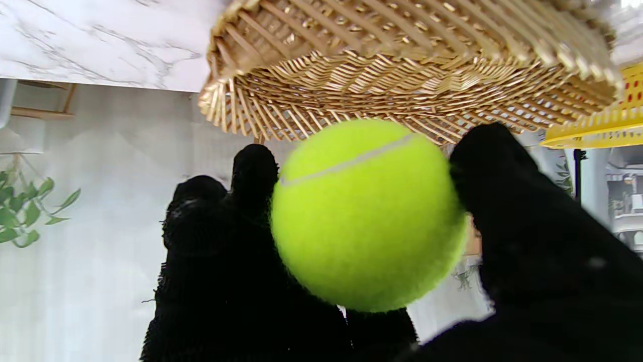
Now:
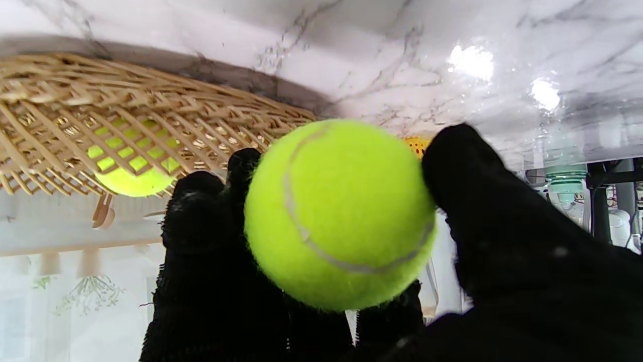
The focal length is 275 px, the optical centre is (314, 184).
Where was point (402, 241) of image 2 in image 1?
moved
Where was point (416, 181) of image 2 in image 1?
moved
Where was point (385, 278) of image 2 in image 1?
moved
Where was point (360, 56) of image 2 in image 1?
out of view
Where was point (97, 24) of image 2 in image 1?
out of view
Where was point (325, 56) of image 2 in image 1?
out of view
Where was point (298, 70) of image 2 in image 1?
out of view
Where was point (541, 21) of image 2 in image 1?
out of view
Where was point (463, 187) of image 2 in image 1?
on the gripper
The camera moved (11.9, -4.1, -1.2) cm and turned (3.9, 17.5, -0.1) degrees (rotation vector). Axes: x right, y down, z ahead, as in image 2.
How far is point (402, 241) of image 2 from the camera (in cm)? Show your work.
Same point in image 1: it moved, so can't triangulate
Depth by eye: about 8.3 cm
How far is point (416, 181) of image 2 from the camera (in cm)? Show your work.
Same point in image 1: it moved, so can't triangulate
Depth by eye: about 8.8 cm
